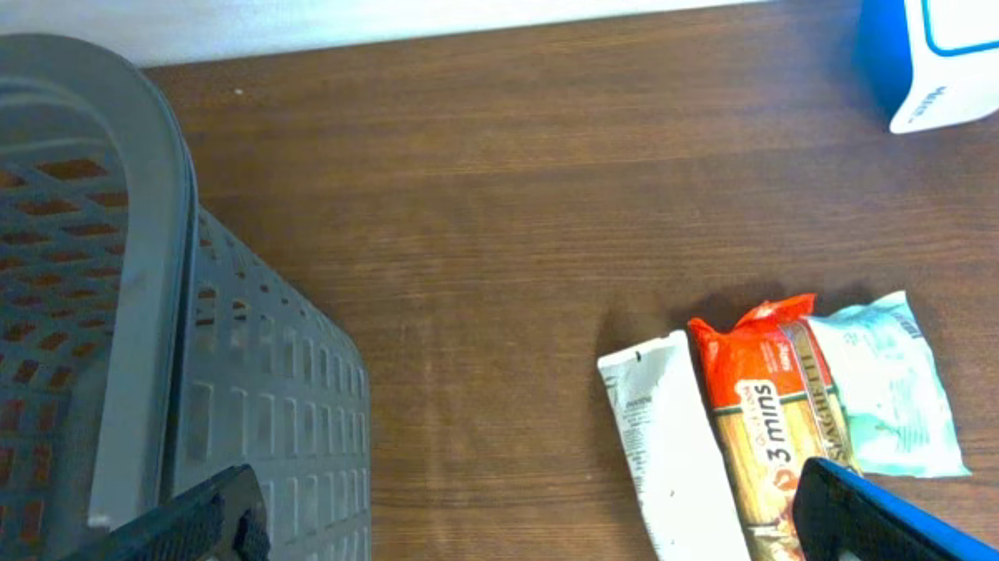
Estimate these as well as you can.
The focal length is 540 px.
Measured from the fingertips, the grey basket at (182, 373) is 111 mm away.
